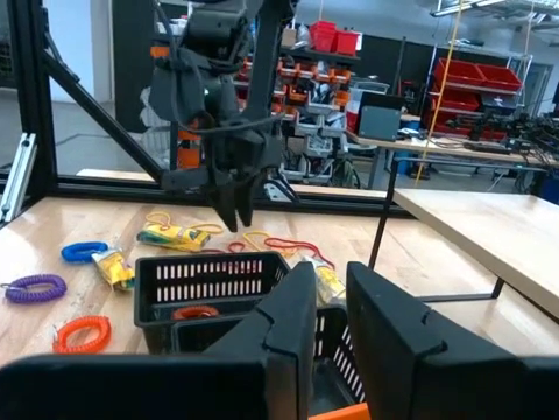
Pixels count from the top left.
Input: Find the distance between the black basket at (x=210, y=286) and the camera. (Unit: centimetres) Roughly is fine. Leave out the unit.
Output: 42
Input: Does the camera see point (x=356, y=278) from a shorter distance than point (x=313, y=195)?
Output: Yep
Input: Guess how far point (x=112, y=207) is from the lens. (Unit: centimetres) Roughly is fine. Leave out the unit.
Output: 65
